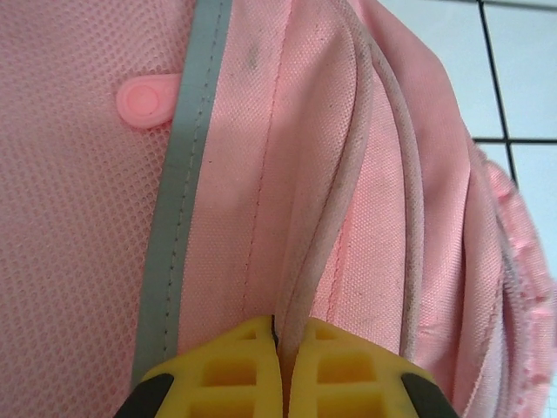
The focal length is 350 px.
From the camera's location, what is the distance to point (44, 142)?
95mm

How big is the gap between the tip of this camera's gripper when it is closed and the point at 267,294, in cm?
1.2

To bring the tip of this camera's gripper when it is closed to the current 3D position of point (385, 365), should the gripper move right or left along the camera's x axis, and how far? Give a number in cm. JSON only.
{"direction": "right", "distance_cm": 2.0}

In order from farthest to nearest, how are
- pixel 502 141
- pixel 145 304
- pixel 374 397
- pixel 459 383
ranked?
pixel 502 141 → pixel 459 383 → pixel 145 304 → pixel 374 397

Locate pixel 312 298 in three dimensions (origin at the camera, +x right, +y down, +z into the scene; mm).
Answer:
(8, 20, 80)

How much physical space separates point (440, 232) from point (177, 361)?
98mm

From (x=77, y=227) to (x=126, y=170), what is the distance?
0.067ft

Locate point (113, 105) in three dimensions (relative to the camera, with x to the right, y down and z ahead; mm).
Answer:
(-48, -31, 100)

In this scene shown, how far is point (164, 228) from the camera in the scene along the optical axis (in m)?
0.094

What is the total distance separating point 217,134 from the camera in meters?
0.100

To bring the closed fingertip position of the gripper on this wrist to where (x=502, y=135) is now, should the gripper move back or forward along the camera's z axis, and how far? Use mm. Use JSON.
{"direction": "forward", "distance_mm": 117}

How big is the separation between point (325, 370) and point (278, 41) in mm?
92

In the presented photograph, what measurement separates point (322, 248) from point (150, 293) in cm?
4.7

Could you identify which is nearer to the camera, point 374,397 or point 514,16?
point 374,397

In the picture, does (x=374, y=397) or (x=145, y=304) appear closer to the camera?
(x=374, y=397)

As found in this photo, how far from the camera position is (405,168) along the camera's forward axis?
0.110 metres

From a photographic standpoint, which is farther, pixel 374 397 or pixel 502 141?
pixel 502 141

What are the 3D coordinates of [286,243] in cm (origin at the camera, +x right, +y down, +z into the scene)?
(0.3, 0.9, 9.6)

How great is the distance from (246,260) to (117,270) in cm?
3.6

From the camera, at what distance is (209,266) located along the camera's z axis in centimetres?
9.3

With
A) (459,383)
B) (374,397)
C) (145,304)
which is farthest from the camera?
(459,383)

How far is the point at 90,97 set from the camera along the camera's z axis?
0.326ft

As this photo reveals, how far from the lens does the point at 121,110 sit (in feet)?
0.323

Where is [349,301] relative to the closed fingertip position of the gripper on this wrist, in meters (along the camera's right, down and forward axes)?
(0.019, -0.008, 0.004)

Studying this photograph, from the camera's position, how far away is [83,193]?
0.310 ft

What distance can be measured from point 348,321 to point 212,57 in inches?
3.43

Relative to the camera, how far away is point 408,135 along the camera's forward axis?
0.363 ft
